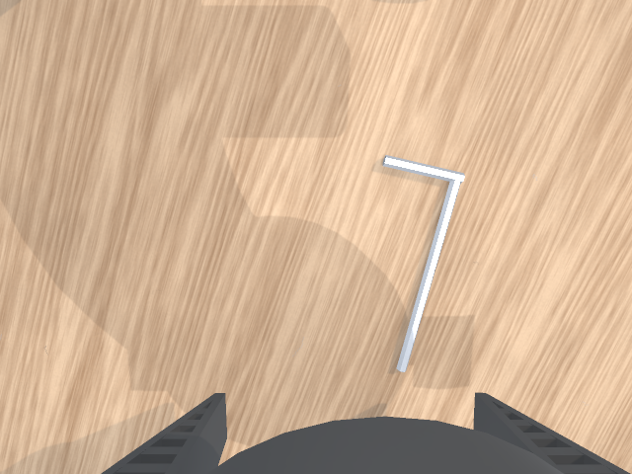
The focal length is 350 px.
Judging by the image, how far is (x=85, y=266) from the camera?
118 mm

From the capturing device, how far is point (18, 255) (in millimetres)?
117

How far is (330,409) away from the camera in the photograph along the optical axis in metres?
0.13

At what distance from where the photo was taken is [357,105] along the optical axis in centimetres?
10.9

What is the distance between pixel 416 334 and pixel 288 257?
5.0 cm

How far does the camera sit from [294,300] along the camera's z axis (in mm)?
120

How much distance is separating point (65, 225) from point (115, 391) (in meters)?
0.06

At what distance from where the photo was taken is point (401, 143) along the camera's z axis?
4.38 inches

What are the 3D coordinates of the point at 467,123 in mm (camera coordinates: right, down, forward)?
(47, -35, 110)

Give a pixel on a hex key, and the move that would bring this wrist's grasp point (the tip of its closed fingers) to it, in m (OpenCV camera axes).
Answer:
(435, 245), offset (0.029, -0.050, 0.009)

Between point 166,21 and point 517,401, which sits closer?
point 166,21

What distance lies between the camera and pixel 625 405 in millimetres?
127

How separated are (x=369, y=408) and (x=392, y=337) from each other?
2.8 cm

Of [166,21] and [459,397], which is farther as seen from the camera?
[459,397]

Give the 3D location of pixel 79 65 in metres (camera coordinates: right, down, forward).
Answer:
(-0.072, -0.052, 0.107)

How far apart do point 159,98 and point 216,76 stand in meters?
0.02

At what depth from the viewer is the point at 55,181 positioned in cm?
11.3
